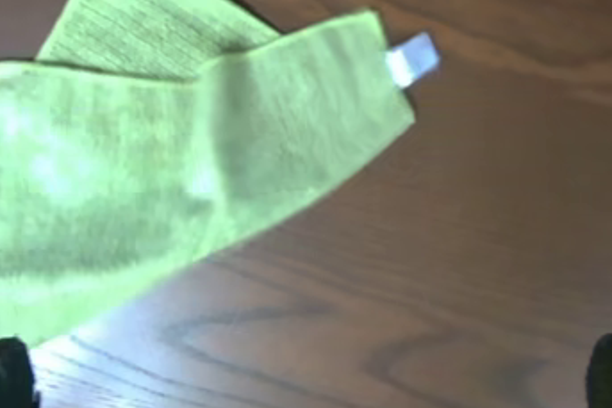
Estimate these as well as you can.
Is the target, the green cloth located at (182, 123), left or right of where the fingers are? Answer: Left
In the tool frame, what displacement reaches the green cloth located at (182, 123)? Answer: Left: 3.0 in / down: 2.2 in / forward: 10.8 in
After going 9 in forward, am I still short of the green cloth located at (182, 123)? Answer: Yes
